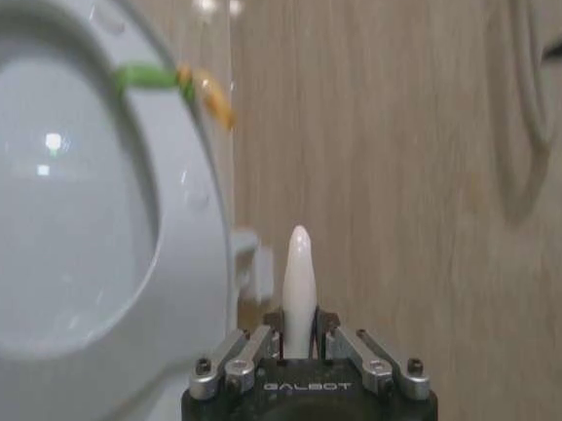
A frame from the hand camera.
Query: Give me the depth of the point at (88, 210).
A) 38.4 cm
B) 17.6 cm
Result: A
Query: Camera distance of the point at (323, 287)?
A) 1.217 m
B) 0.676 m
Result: B
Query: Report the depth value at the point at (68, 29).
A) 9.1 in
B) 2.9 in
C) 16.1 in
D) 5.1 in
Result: C
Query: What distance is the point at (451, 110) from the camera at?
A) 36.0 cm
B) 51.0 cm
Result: B
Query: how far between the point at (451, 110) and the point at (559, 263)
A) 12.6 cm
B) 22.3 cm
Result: B
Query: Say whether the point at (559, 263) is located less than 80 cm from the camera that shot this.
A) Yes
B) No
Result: A
